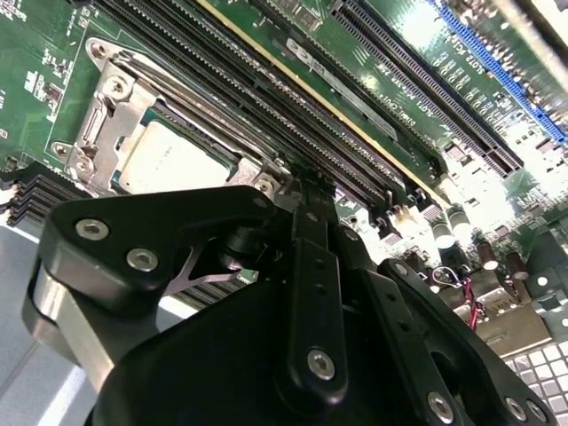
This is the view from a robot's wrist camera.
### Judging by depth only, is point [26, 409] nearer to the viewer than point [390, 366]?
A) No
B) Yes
A)

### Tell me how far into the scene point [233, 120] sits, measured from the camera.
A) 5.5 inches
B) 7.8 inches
A)

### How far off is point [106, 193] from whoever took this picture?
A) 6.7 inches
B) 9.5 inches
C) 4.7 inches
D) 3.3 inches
A)

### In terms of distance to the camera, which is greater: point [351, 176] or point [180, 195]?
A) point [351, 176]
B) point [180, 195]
A)

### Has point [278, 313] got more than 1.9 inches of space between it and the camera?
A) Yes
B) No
A)

